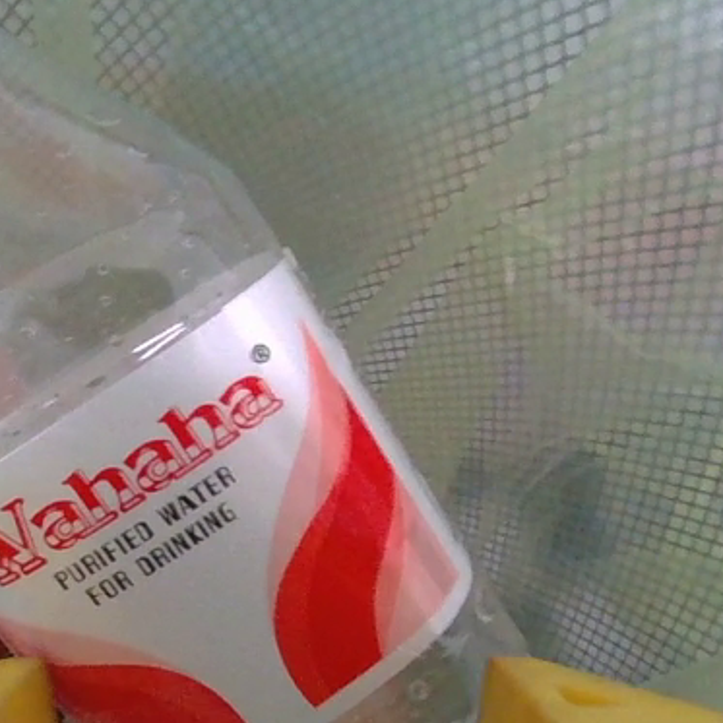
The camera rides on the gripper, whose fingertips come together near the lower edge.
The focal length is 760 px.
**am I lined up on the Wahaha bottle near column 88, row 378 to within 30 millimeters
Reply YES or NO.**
NO.

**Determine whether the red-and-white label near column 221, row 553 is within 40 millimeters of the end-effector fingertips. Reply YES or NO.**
YES.

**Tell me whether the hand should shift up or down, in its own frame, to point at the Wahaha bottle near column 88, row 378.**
Up.

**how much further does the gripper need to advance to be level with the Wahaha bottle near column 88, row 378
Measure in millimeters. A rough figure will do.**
Around 6 millimeters.

